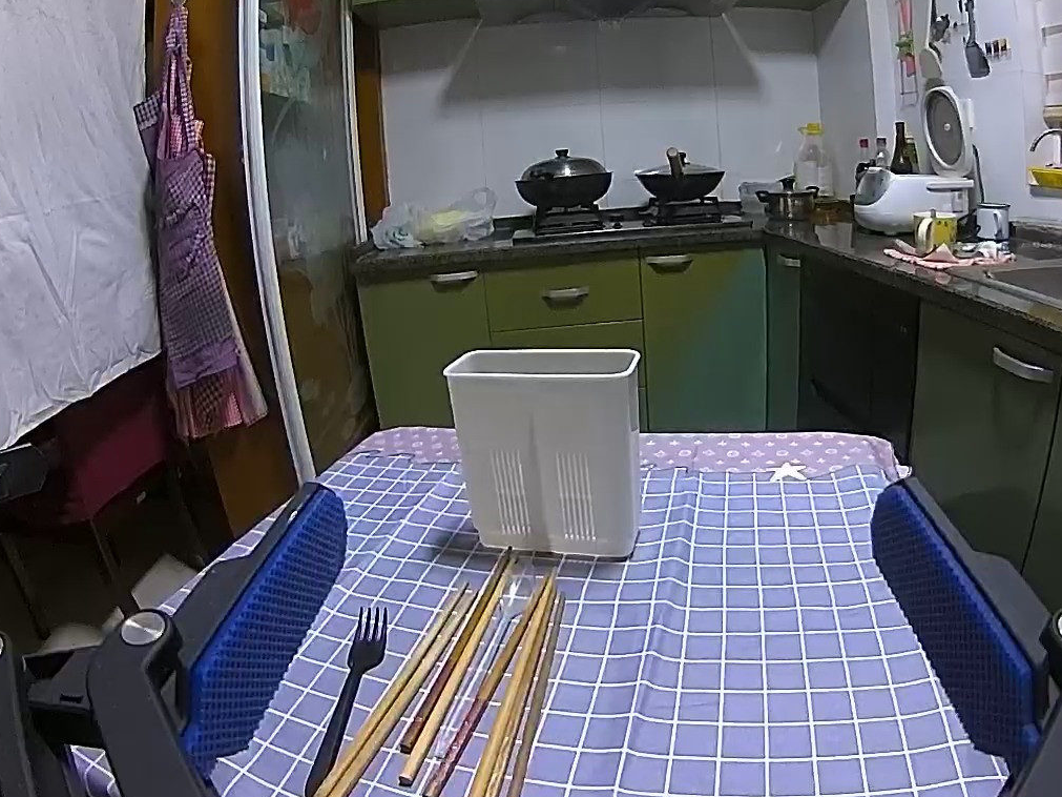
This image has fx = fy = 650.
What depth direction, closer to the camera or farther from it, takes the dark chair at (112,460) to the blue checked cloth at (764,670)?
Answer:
closer
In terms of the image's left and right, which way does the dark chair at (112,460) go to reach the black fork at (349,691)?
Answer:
right
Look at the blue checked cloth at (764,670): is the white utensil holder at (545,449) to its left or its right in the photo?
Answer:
left
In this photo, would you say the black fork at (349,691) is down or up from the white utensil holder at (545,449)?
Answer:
down
